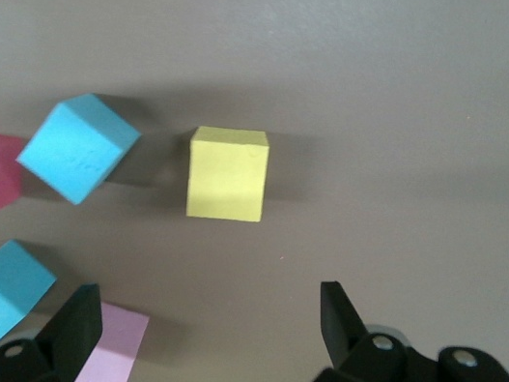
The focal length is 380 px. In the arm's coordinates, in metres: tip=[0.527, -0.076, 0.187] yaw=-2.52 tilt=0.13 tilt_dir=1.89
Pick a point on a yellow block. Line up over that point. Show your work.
Yellow block: pixel (228, 157)
Where the gripper would land: (227, 186)
Gap right in the image ≈ 0.001 m
Gap up in the image ≈ 0.024 m
Image right, in the arm's axes = (cos(yaw), sin(yaw)) = (cos(-2.52), sin(-2.52)) = (-0.813, -0.582)
Image up, in the arm's axes = (-sin(yaw), cos(yaw)) = (0.582, -0.813)
Move = gap right × image right + gap up × image up = 0.001 × (-0.813, -0.582) + 0.024 × (0.582, -0.813) = (0.013, -0.020) m
Goal = tip + move = (0.527, -0.076) + (0.013, -0.020) = (0.540, -0.096) m
Distance to move = √(0.013² + (-0.020)²) = 0.024 m
Lined up before moving (within 0.02 m)? 0.024 ≥ 0.02, so no
